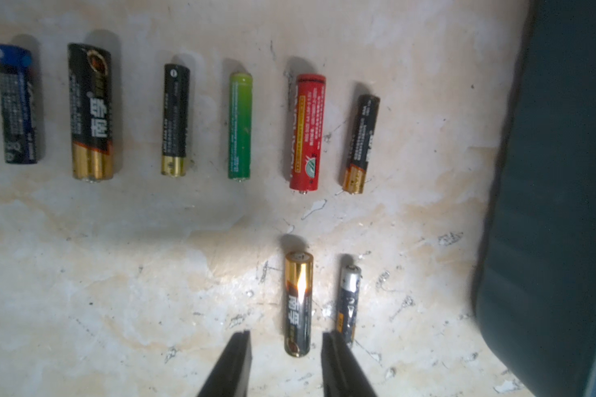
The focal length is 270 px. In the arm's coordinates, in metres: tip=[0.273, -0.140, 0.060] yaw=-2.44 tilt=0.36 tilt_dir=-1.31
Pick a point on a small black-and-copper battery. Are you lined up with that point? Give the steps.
Small black-and-copper battery: pixel (299, 262)
Spot straight below the gripper: (279, 279)
Offset right in the image ~ 0.008 m
Offset up in the image ~ 0.013 m
Image right, in the arm's axes = (cos(yaw), sin(yaw)) = (cos(-2.44), sin(-2.44)) = (-0.764, -0.645)
Image up, in the arm's axes = (-sin(yaw), cos(yaw)) = (0.645, -0.764)
Move = offset right * image right + offset up * image up = 0.008 * (-0.764, -0.645) + 0.013 * (0.645, -0.764) = (0.002, -0.015) m
Goal = tip + move = (0.273, -0.140) + (0.002, -0.015) = (0.275, -0.155) m
Length of the move = sqrt(0.002**2 + (-0.015)**2) = 0.015 m
Lined up (within 0.02 m)? 0.015 < 0.02, so yes
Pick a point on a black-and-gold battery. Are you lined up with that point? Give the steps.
Black-and-gold battery: pixel (177, 73)
Spot straight below the gripper: (279, 279)
Offset right in the image ~ -0.042 m
Offset up in the image ~ 0.092 m
Image right, in the arm's axes = (cos(yaw), sin(yaw)) = (cos(-2.44), sin(-2.44)) = (-0.764, -0.645)
Image up, in the arm's axes = (-sin(yaw), cos(yaw)) = (0.645, -0.764)
Move = offset right * image right + offset up * image up = -0.042 * (-0.764, -0.645) + 0.092 * (0.645, -0.764) = (0.091, -0.043) m
Goal = tip + move = (0.273, -0.140) + (0.091, -0.043) = (0.364, -0.183) m
Length of the move = sqrt(0.091**2 + (-0.043)**2) = 0.101 m
Lined up (within 0.02 m)? 0.101 >= 0.02, so no
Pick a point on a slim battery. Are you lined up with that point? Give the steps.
Slim battery: pixel (15, 58)
Spot straight below the gripper: (279, 279)
Offset right in the image ~ -0.100 m
Offset up in the image ~ 0.095 m
Image right, in the arm's axes = (cos(yaw), sin(yaw)) = (cos(-2.44), sin(-2.44)) = (-0.764, -0.645)
Image up, in the arm's axes = (-sin(yaw), cos(yaw)) = (0.645, -0.764)
Move = offset right * image right + offset up * image up = -0.100 * (-0.764, -0.645) + 0.095 * (0.645, -0.764) = (0.138, -0.008) m
Goal = tip + move = (0.273, -0.140) + (0.138, -0.008) = (0.411, -0.148) m
Length of the move = sqrt(0.138**2 + (-0.008)**2) = 0.138 m
Lined up (within 0.02 m)? 0.138 >= 0.02, so no
